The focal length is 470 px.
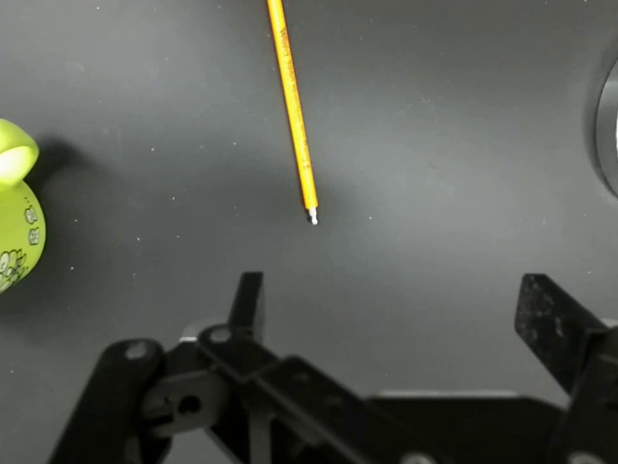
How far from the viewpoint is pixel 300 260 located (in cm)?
31.1

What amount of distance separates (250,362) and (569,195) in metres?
0.294

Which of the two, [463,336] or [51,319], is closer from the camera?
[51,319]

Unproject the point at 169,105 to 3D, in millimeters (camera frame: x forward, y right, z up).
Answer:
(281, -83, 75)

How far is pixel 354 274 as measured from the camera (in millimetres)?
318

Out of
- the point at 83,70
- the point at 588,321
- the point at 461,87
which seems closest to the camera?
the point at 588,321

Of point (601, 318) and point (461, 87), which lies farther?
point (601, 318)

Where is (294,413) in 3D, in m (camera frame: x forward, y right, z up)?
(0.083, -0.003, -0.032)

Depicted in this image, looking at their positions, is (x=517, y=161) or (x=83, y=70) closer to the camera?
(x=83, y=70)

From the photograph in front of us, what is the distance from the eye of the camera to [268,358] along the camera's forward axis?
10.4cm

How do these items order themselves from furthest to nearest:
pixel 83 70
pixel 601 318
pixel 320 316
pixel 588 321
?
pixel 601 318
pixel 320 316
pixel 83 70
pixel 588 321

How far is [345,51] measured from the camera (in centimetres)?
28.6

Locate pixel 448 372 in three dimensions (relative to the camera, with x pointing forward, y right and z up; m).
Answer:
(0.342, 0.101, -0.102)

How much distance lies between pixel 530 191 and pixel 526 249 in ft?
0.133

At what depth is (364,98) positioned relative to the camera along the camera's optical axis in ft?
0.960

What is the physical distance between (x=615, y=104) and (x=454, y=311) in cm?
16.4

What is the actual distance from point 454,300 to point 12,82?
308 millimetres

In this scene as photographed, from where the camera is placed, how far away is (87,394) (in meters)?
0.094

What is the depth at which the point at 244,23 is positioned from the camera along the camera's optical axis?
10.86 inches

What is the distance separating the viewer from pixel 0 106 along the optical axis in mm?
271

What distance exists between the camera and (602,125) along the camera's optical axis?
0.303 meters

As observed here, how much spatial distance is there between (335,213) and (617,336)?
20.2 cm

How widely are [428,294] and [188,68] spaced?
0.213 metres
